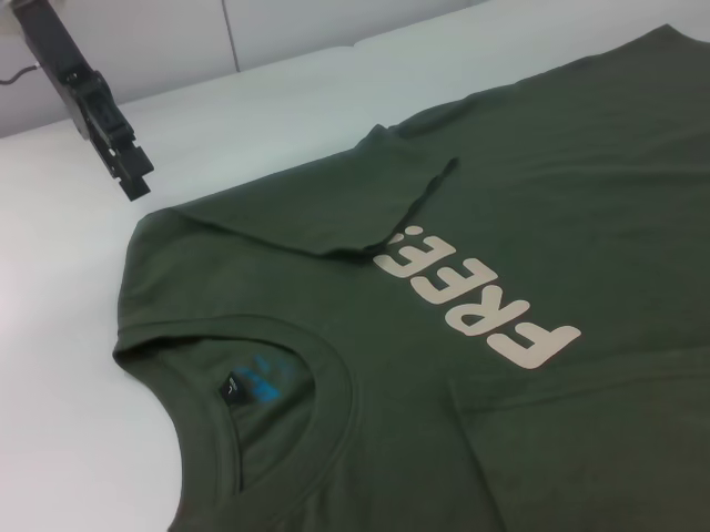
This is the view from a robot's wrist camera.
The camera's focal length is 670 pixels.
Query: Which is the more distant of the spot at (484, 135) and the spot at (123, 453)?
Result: The spot at (484, 135) is the more distant one.
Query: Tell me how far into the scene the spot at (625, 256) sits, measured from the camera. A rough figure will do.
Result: Its depth is about 443 millimeters.
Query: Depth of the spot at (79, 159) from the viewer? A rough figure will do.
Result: Roughly 717 millimeters from the viewpoint.
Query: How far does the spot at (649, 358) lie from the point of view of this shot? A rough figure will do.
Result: It's about 361 millimeters away.
